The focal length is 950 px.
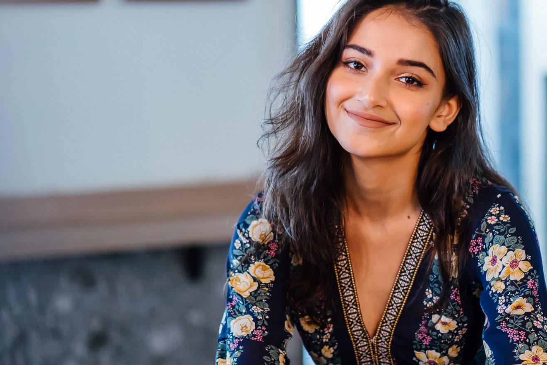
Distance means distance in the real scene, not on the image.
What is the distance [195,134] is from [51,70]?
18.1 inches

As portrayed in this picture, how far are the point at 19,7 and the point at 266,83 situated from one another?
0.76 metres

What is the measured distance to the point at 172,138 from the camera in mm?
2897

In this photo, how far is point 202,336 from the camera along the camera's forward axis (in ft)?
9.81

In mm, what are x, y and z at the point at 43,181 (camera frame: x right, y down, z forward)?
(-649, -2, 2744)

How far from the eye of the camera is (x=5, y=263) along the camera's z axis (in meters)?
2.73

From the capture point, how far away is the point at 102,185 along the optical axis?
283 cm

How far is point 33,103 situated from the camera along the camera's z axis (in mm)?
2720

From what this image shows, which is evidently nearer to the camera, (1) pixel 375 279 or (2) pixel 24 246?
(1) pixel 375 279

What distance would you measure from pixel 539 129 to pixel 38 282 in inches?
72.0

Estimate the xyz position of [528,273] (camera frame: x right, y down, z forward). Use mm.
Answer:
(397, 142, 1448)

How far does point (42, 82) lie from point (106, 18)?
27cm

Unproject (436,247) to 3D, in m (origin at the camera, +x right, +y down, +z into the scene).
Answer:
(0.28, 0.11, 1.61)

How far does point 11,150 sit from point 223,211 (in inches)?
24.9

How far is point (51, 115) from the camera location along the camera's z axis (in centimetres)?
275

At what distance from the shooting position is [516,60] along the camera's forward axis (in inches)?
135

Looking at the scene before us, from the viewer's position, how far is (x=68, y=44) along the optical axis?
9.05 feet

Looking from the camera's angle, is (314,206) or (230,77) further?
(230,77)

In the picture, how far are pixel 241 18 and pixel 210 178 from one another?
498mm

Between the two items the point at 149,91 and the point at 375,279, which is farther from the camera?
the point at 149,91

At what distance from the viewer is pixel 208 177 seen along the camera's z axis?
9.66 feet
